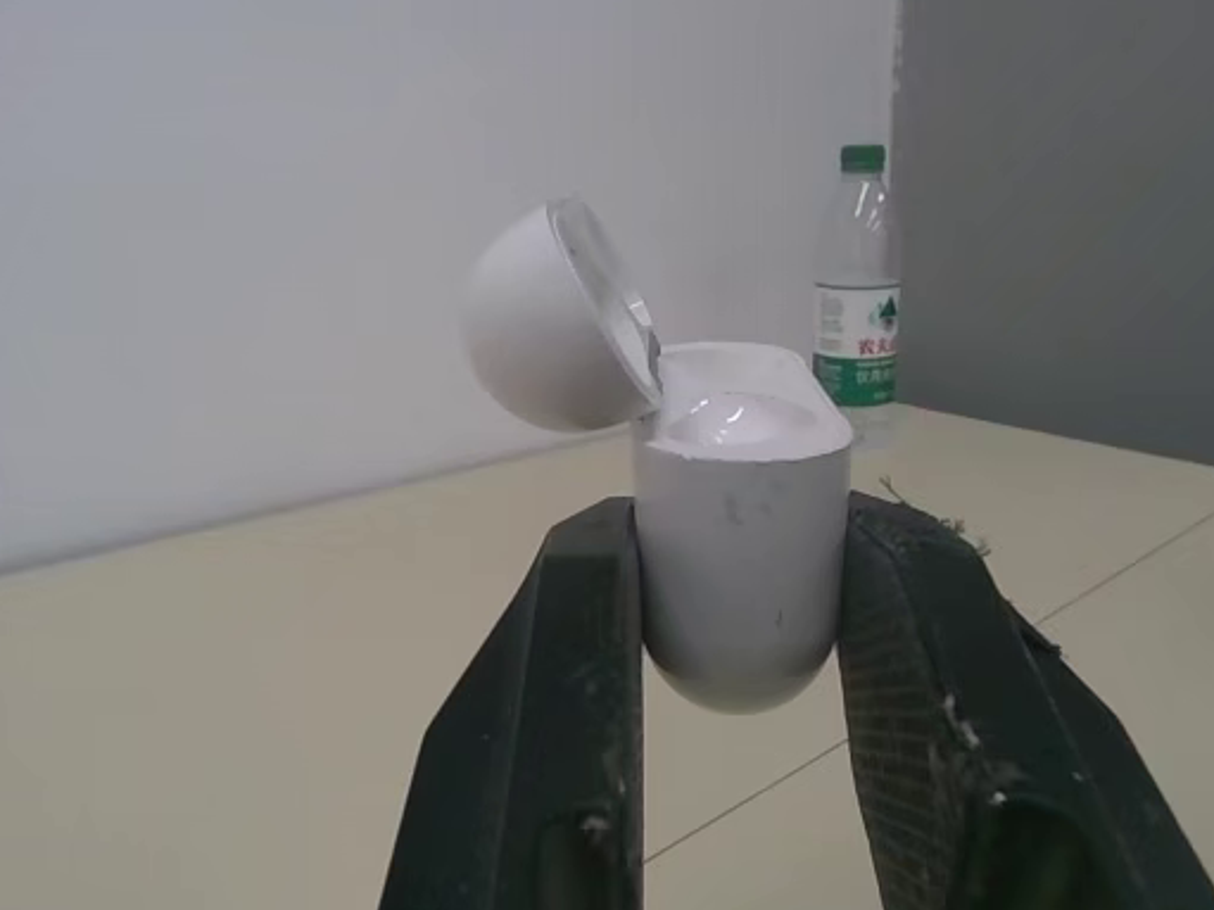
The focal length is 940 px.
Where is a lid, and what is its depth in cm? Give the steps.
Position in the image: (561, 343)
Endpoints: (506, 231), (604, 427)
Apparent size = √((604 − 506)² + (427 − 231)²) = 219 px
Actual size ≈ 1.9 cm
Distance from the camera = focal length × actual size / apparent size = 940 × 1.9 / 219 = 8.2 cm
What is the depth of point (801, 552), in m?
0.083
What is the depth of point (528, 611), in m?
0.075
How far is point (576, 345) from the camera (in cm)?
7.8
